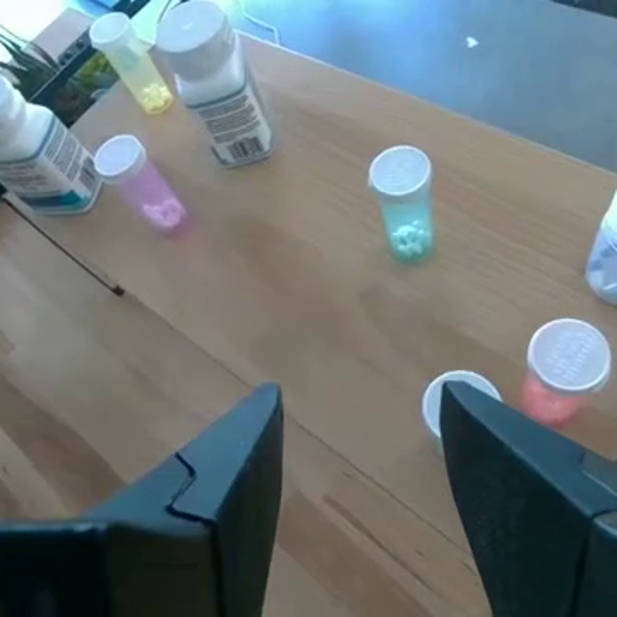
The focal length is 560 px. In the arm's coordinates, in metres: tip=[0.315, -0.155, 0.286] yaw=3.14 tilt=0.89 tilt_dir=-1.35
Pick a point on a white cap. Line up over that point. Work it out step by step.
White cap: at (568, 348)
Going straight down, the gripper lands at: (433, 515)
Error right in the image: about 0.056 m
Error up in the image: about 0.044 m
Image right, in the arm's axes = (cos(yaw), sin(yaw)) = (cos(3.14), sin(3.14)) = (-1.000, 0.002)
Image up, in the arm's axes = (-sin(yaw), cos(yaw)) = (-0.002, -1.000)
Move = error right * image right + error up * image up = 0.056 * (-1.000, 0.002) + 0.044 * (-0.002, -1.000) = (-0.056, -0.044) m
Goal = tip + move = (0.315, -0.155) + (-0.056, -0.044) = (0.259, -0.199) m
Distance to move = sqrt((-0.056)^2 + (-0.044)^2) = 0.071 m
Lined up already (within 0.02 m)? 0.071 >= 0.02, so no
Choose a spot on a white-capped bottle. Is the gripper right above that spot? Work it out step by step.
White-capped bottle: at (26, 151)
Going straight down, the gripper lands at: (433, 515)
Error right in the image: about -0.199 m
Error up in the image: about 0.190 m
Image right, in the arm's axes = (cos(yaw), sin(yaw)) = (cos(3.14), sin(3.14)) = (-1.000, 0.002)
Image up, in the arm's axes = (-sin(yaw), cos(yaw)) = (-0.002, -1.000)
Move = error right * image right + error up * image up = -0.199 * (-1.000, 0.002) + 0.190 * (-0.002, -1.000) = (0.199, -0.190) m
Goal = tip + move = (0.315, -0.155) + (0.199, -0.190) = (0.514, -0.345) m
Distance to move = sqrt(0.199^2 + (-0.190)^2) = 0.275 m
Lined up (within 0.02 m)? 0.275 >= 0.02, so no
